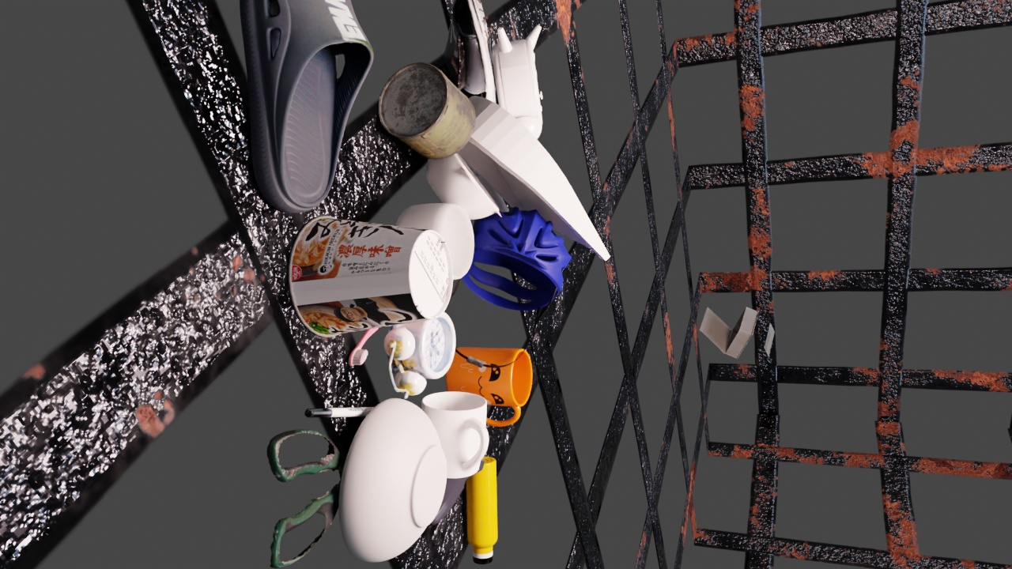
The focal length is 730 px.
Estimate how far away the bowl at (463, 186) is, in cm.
92.2
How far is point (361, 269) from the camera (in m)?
0.656
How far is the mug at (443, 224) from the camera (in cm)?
88.6
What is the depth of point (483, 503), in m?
1.003
